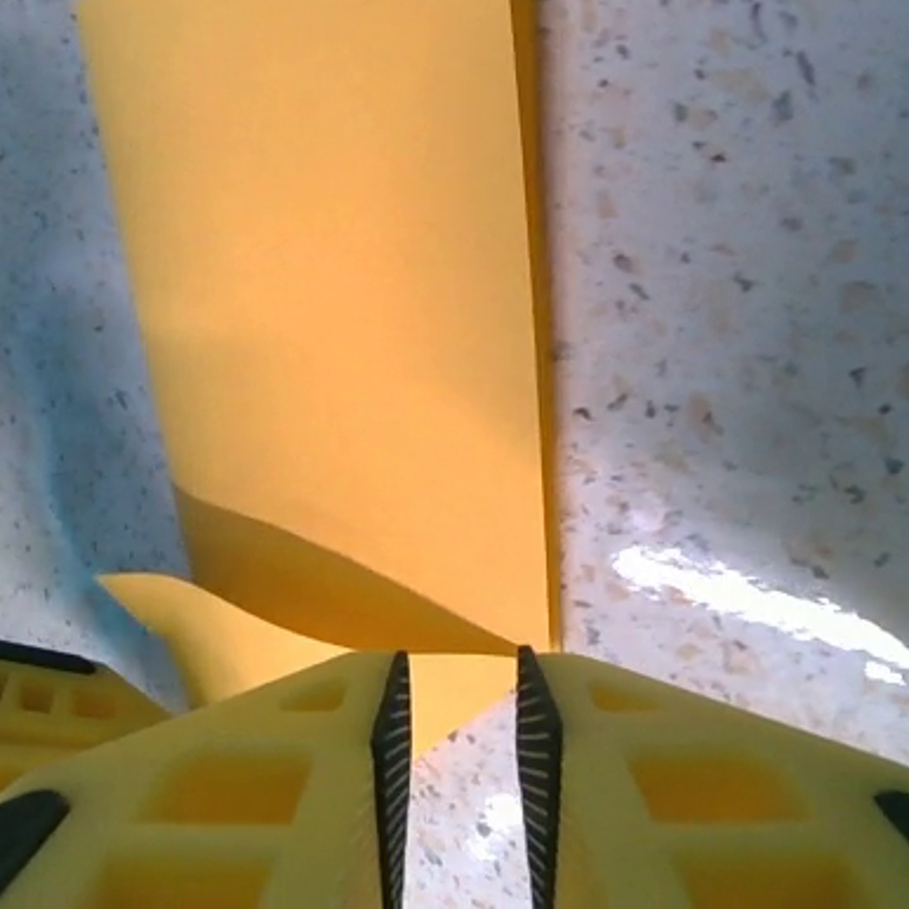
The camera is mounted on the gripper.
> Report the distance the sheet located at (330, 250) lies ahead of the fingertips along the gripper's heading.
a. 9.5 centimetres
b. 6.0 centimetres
b
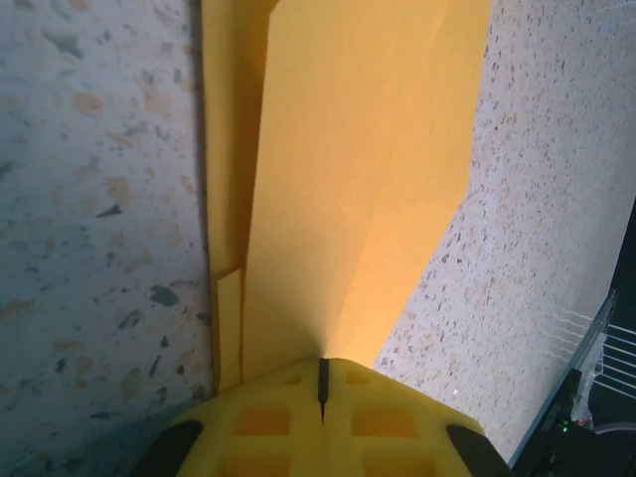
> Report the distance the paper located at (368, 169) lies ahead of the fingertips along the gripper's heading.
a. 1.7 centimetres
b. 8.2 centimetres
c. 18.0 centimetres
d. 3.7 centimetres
a
